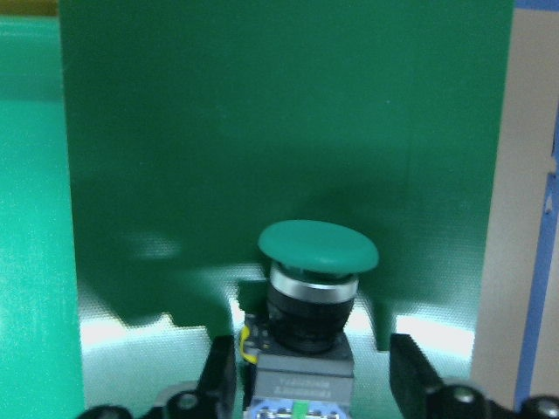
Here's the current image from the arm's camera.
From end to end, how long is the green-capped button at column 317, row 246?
4.1 centimetres
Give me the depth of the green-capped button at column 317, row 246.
13.1 centimetres
